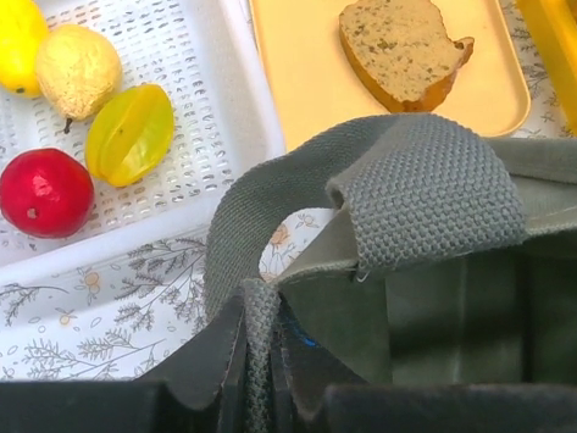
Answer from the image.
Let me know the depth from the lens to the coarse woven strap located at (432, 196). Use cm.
10.2 centimeters
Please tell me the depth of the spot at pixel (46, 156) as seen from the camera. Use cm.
37.5 centimeters
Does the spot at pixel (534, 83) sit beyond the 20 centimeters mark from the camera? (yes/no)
yes
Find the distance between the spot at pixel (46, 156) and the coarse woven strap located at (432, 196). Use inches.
14.0 inches
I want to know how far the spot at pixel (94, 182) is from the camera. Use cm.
43.7 centimeters
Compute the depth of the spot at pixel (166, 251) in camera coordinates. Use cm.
41.8 centimeters
